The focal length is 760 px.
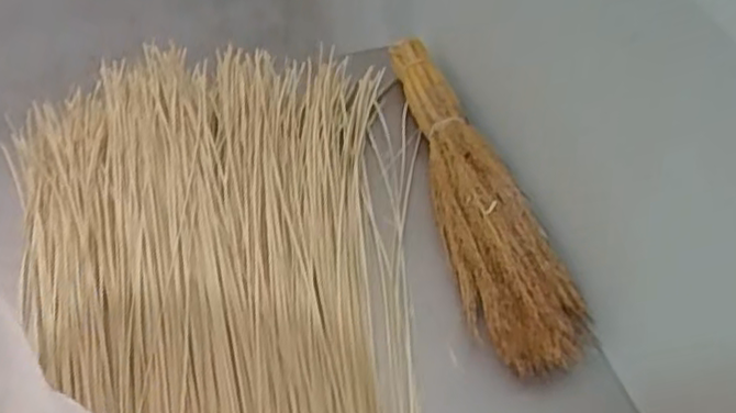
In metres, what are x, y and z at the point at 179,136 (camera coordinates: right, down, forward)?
(-0.180, -0.067, 0.732)

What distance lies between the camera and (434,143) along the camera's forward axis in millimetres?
765

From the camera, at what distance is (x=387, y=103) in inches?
32.40

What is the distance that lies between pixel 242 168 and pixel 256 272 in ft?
0.386

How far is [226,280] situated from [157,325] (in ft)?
0.221

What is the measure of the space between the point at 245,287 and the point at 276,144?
16.7 cm

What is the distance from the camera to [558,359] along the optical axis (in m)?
0.620

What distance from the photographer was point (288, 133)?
0.759m

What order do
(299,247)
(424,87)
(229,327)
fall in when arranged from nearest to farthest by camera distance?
(229,327), (299,247), (424,87)

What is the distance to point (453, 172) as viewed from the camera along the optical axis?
719mm

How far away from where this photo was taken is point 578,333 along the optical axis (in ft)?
2.088

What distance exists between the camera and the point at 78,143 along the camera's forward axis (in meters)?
0.747

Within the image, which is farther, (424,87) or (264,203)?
(424,87)

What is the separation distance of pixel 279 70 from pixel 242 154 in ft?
0.360

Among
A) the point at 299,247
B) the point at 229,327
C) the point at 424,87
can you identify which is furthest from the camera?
the point at 424,87

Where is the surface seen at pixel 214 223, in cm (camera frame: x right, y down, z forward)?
(-13.9, 1.5, 69.4)

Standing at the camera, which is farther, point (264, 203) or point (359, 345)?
point (264, 203)

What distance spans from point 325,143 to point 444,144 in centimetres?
12.3

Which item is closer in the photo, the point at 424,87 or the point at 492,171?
the point at 492,171

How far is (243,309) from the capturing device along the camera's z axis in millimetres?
634

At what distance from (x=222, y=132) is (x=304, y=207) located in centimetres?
11.2

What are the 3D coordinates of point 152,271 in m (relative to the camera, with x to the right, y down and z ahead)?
(-0.188, 0.057, 0.666)

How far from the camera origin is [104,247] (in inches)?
27.23
